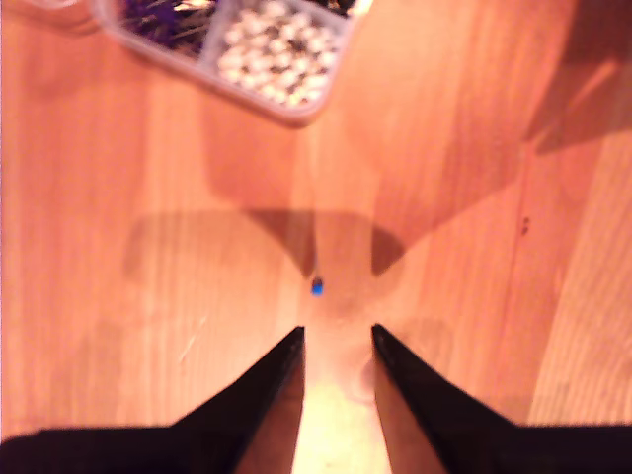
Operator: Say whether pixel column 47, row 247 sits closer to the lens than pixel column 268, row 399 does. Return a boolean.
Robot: false
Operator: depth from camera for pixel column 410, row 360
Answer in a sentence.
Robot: In this image, the depth of pixel column 410, row 360 is roughly 10.6 cm.
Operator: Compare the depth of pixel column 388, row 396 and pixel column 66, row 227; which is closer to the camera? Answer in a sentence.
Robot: In the comparison between pixel column 388, row 396 and pixel column 66, row 227, the closer to the camera is pixel column 388, row 396.
